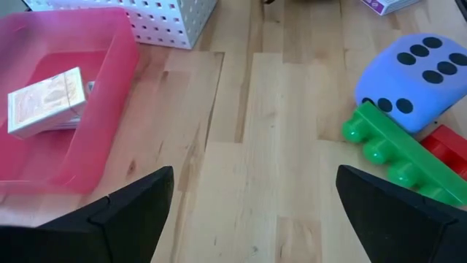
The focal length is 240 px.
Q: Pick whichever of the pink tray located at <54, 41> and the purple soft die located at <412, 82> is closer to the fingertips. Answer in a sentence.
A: The purple soft die sits closer.
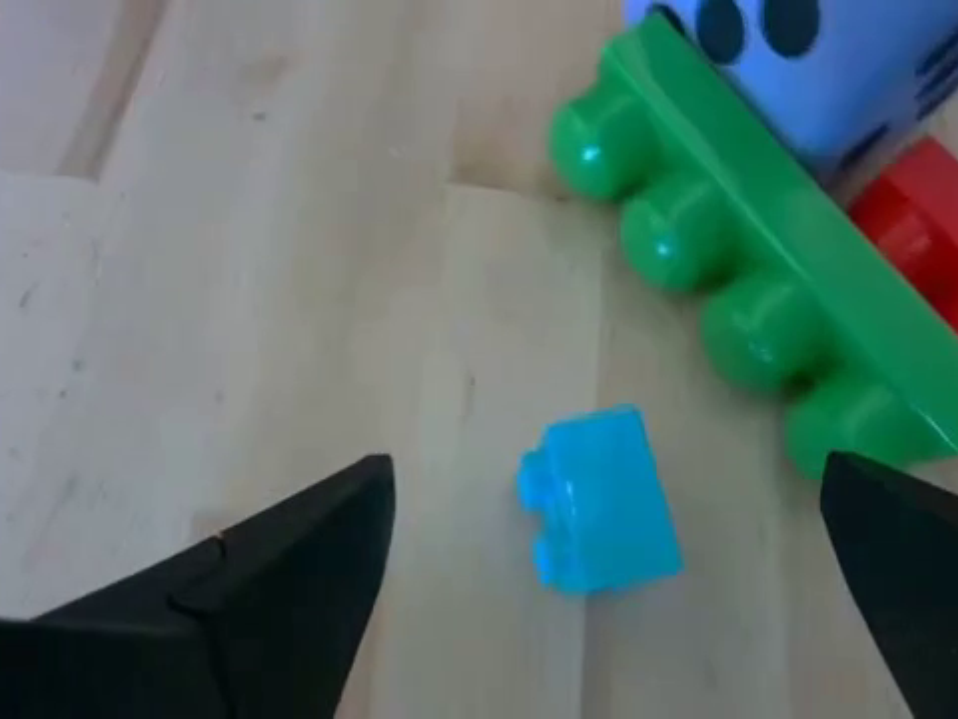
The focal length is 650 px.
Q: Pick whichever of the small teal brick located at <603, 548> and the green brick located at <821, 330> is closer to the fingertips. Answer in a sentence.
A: The small teal brick sits closer.
